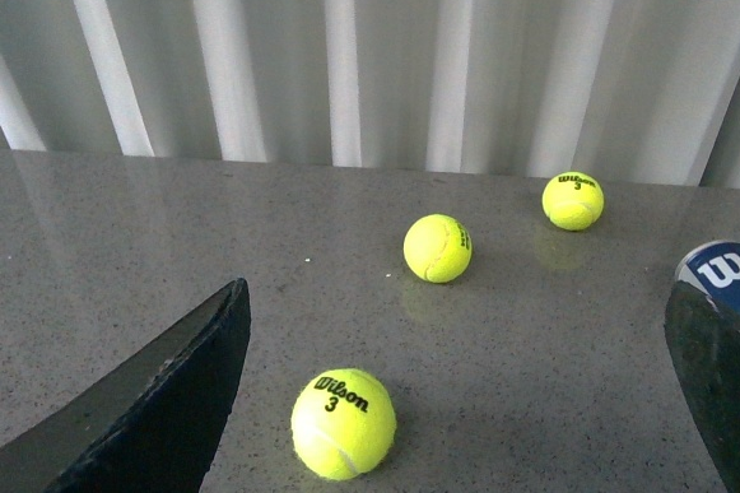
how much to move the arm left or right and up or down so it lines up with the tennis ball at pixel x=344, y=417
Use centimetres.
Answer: left 4.7; down 20.5
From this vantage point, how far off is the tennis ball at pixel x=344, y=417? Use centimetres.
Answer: 31.2
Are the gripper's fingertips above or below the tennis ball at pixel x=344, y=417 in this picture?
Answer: above
